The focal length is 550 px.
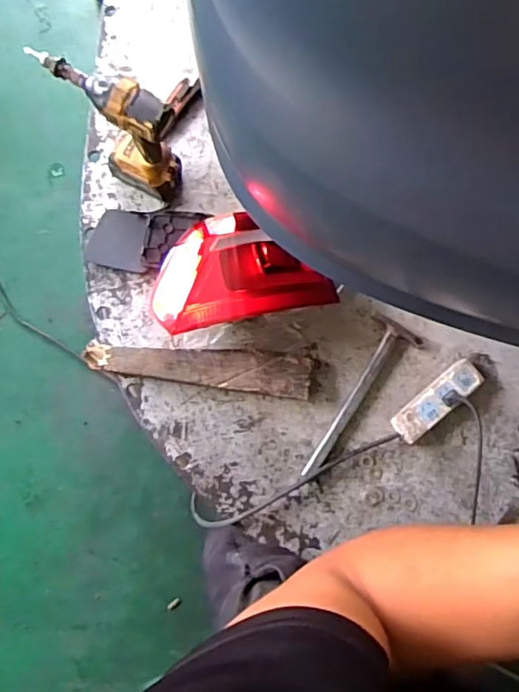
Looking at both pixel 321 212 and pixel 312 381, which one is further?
pixel 312 381

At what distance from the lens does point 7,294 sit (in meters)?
1.47

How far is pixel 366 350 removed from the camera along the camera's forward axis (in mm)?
974

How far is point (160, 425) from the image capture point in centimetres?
94.1

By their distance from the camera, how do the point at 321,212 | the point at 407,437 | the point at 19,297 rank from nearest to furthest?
the point at 321,212
the point at 407,437
the point at 19,297

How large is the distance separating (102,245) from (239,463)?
0.45m

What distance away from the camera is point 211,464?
36.86 inches

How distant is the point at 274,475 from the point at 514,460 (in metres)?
0.41

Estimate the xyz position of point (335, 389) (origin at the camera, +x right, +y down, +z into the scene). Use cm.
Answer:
(13.1, 7.5, 96.0)

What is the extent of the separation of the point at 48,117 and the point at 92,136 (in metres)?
0.61

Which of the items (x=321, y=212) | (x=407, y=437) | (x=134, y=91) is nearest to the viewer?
(x=321, y=212)

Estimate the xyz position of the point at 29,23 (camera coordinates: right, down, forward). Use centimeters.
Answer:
(-64.8, -91.1, 156.5)

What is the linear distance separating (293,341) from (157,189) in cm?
34.8

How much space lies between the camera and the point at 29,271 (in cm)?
149.3

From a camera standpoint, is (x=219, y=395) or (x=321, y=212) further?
(x=219, y=395)

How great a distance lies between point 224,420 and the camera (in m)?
0.94

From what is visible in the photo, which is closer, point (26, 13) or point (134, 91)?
point (134, 91)

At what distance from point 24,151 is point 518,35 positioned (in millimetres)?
1502

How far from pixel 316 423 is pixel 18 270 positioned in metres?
0.96

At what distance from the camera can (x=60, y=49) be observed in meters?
1.60

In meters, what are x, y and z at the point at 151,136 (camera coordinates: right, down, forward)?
(-0.153, -0.296, 0.784)

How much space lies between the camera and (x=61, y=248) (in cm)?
151.9

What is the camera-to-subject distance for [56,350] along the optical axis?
1.53 meters
